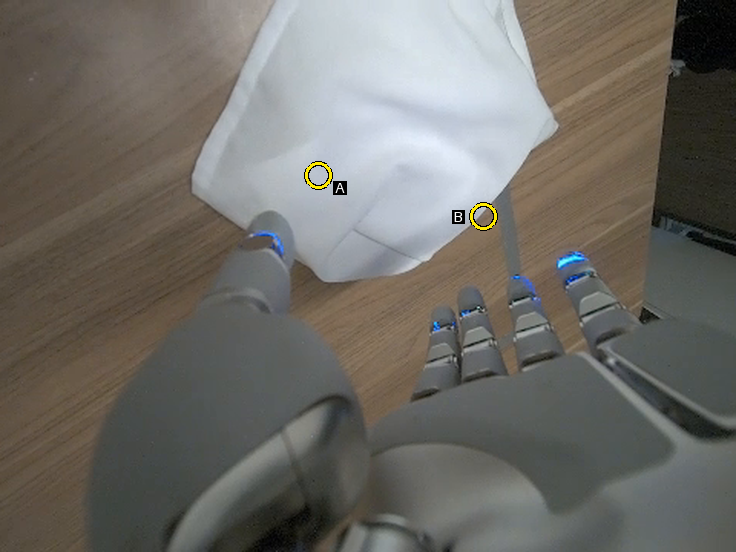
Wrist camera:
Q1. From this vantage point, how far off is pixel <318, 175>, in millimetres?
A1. 248 mm

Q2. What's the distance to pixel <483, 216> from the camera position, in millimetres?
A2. 355 mm

